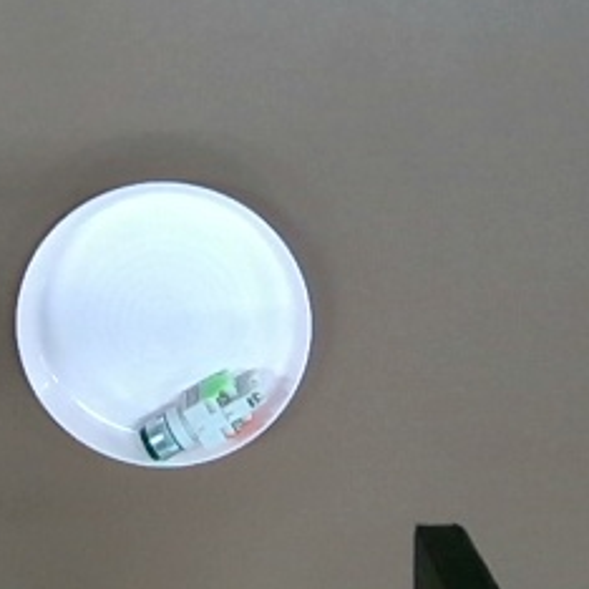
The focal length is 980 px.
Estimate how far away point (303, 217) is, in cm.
61.4
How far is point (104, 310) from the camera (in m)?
0.623
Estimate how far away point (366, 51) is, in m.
0.597
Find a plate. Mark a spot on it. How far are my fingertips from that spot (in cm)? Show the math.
Where the fingertips would meet: at (127, 547), depth ~ 16.4 cm
Plate: at (162, 288), depth ~ 62.0 cm
Forward = object depth - fingertip depth = 62.0 - 16.4 = 45.6 cm
Right of the fingertips ~ -0.8 cm
Down from the fingertips ~ 0.1 cm
Total distance = sqrt(forward**2 + right**2 + down**2) = sqrt(45.6**2 + (-0.8)**2 + 0.1**2) = 45.6 cm
